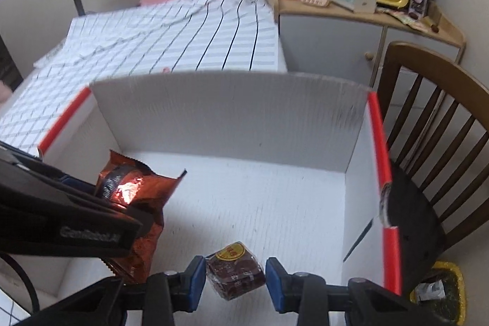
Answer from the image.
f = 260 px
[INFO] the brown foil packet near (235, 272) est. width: 28 mm.
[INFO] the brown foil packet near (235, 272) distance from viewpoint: 143 mm.
